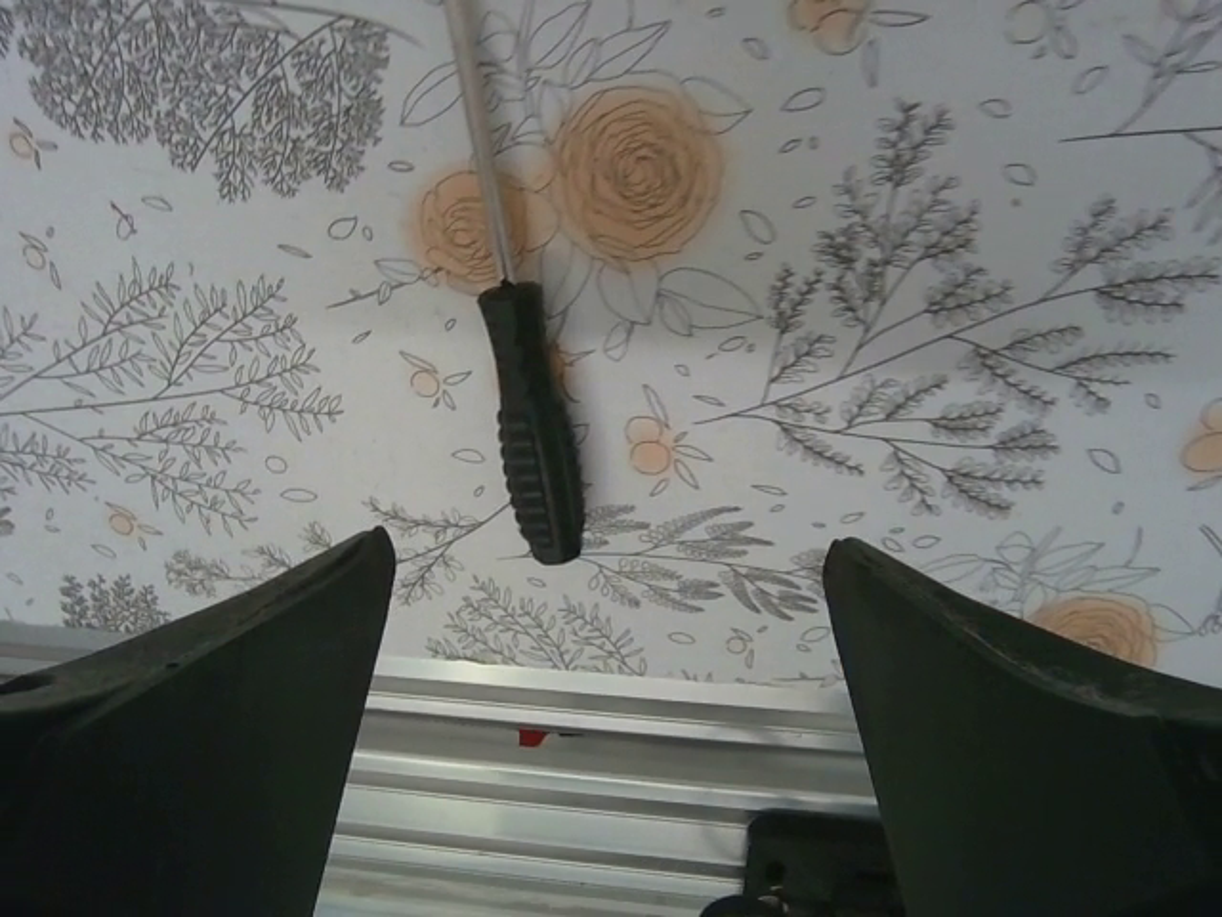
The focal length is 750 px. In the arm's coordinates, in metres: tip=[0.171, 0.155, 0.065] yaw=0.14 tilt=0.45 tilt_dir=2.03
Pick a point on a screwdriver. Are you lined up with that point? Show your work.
Screwdriver: pixel (537, 430)
Where the gripper would land: (641, 435)
Offset right in the image ≈ -0.024 m
Offset up in the image ≈ 0.007 m
Image right, in the arm's axes = (cos(yaw), sin(yaw)) = (cos(0.14), sin(0.14)) = (0.990, 0.140)
Image up, in the arm's axes = (-sin(yaw), cos(yaw)) = (-0.140, 0.990)
Move = offset right × image right + offset up × image up = -0.024 × (0.990, 0.140) + 0.007 × (-0.140, 0.990) = (-0.025, 0.004) m
New position = tip + move = (0.171, 0.155) + (-0.025, 0.004) = (0.146, 0.159) m
Length of the move = √((-0.025)² + 0.004²) = 0.025 m
Lined up (within 0.02 m)? 0.025 ≥ 0.02, so no
